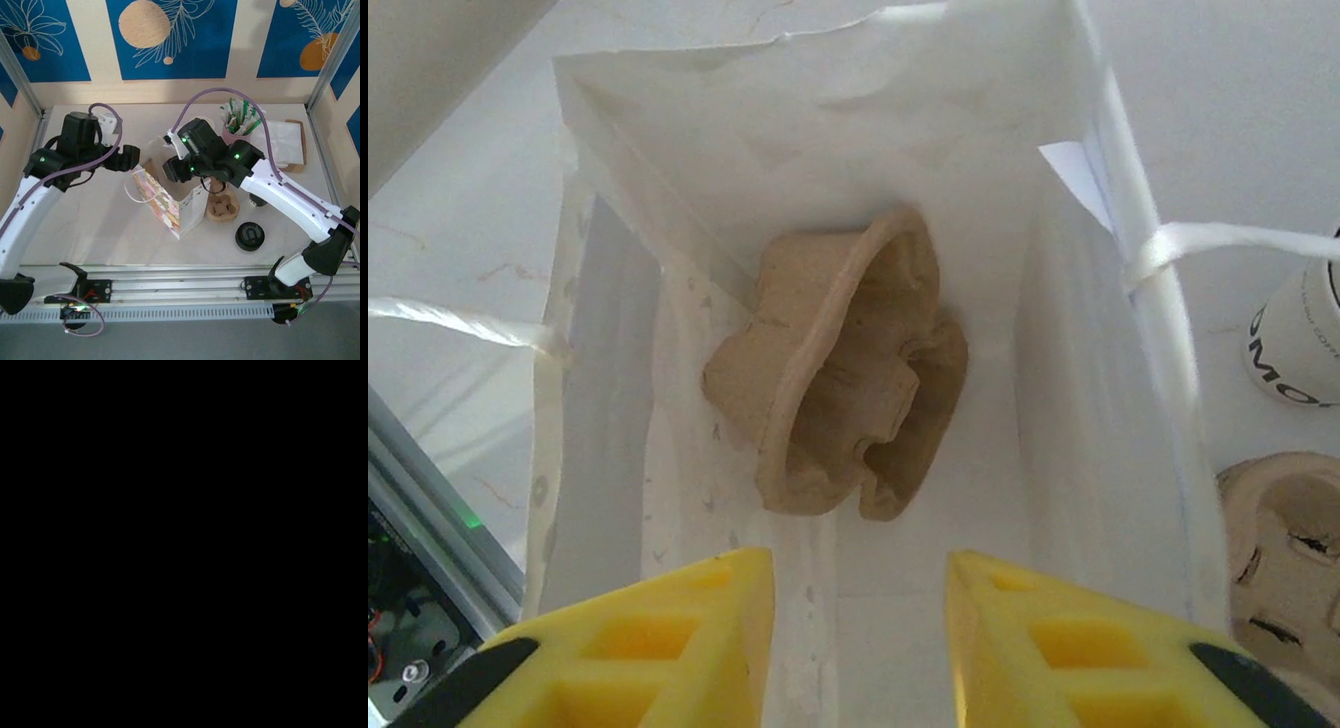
I'd like the distance from the camera to the brown pulp cup carrier at <839, 379>.
Answer: 23.5 cm
Now determine: the spot at <693, 111> or the spot at <976, 528>, which is farther from the camera?
Answer: the spot at <976, 528>
For this image, is the spot at <468, 111> less than 32 cm away from the camera?
Answer: no
Ranking the spot at <454, 485> and the spot at <579, 427> by distance from the camera, which comes out farther?
Answer: the spot at <454, 485>
Is the spot at <857, 631> less than 20 cm out from the lens?
Answer: no
camera to the spot at <1099, 647> distance pls
Answer: 7.1 cm
